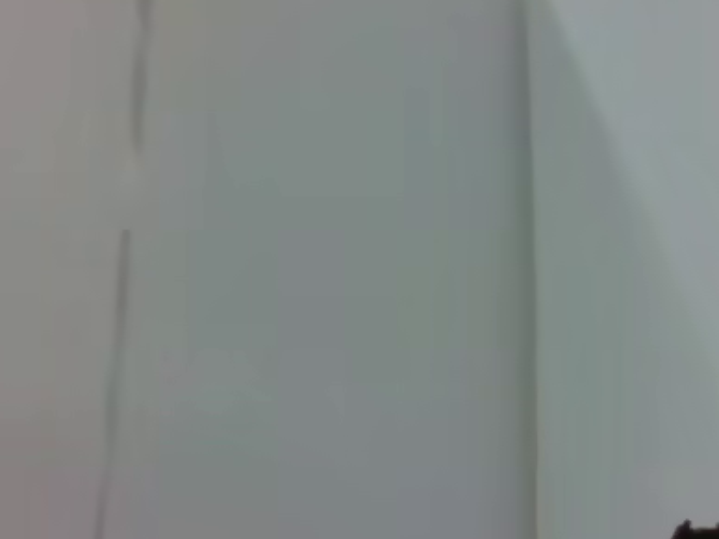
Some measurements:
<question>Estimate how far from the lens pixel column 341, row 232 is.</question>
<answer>37.8 inches.</answer>
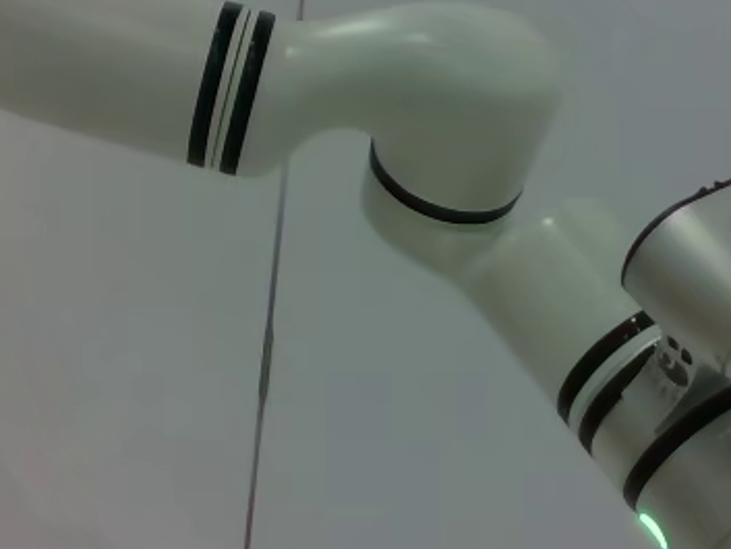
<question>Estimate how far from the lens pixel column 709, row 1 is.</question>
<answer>32.5 inches.</answer>
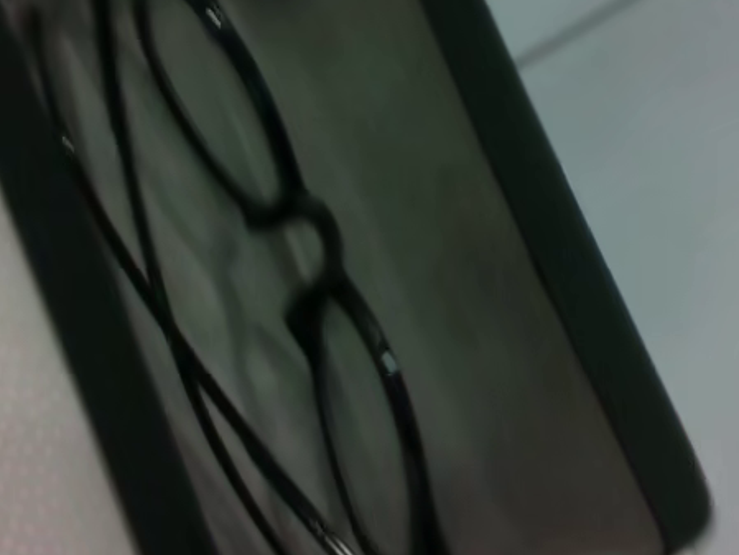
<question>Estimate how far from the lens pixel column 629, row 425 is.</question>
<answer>5.9 inches.</answer>
